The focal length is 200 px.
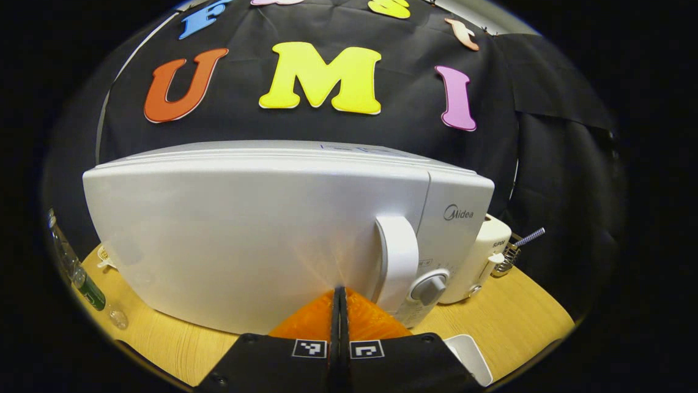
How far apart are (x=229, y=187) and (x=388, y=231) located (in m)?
0.09

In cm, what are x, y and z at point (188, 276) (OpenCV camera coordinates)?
(-12.7, 7.0, 10.3)

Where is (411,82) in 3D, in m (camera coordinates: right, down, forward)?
(0.203, -0.419, 0.511)

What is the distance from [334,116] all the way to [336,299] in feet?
1.67

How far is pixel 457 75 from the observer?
0.51 m

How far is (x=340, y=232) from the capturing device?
11.0 cm

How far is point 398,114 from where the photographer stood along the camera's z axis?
530 millimetres

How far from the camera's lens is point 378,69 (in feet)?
1.58

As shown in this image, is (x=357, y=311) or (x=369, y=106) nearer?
(x=357, y=311)

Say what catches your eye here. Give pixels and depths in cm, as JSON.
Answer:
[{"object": "white box-shaped microwave oven", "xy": [260, 238], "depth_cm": 10.2}, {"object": "grey round dial", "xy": [430, 287], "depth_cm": 14.1}]

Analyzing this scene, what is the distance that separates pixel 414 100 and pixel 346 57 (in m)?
0.26

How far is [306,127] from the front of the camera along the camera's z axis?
1.605 feet

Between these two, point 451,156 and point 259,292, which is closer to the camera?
point 259,292

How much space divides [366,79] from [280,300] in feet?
2.02

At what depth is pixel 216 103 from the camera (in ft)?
1.29

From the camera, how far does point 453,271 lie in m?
0.15

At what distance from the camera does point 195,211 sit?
0.09 meters

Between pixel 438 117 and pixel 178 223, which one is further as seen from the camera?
pixel 438 117
